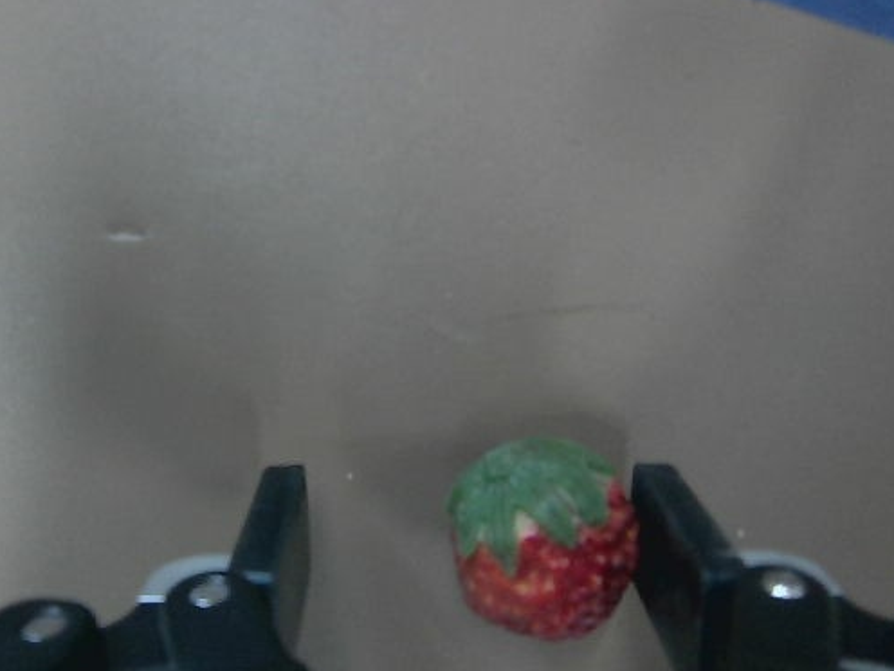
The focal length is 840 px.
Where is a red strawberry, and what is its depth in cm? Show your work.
Position in the image: (545, 525)
Endpoints: (530, 438), (562, 638)
Span in the image = √((562 − 530)² + (638 − 438)²) = 203 px
Physical span ≈ 3.3 cm
Depth = focal length × physical span ÷ span in the image = 840 × 3.3 ÷ 203 = 13.7 cm
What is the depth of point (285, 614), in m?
0.127
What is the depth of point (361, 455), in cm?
15.6
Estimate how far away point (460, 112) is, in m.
0.138
